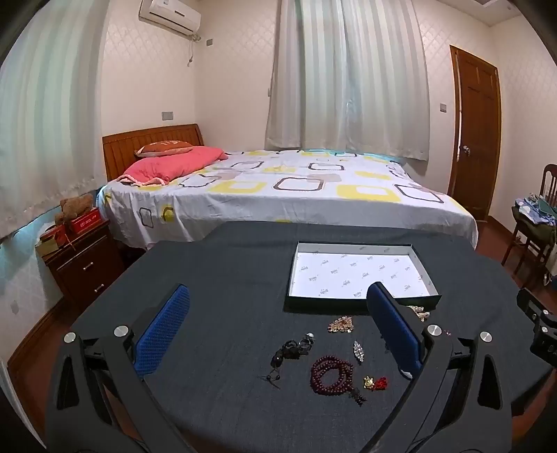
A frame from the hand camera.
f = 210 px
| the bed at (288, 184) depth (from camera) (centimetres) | 96 |
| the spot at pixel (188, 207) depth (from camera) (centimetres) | 88 |
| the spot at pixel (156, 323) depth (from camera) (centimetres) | 7 |
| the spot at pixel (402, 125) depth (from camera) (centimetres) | 163 |
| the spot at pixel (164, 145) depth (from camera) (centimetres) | 131 |
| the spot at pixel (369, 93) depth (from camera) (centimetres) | 158 |
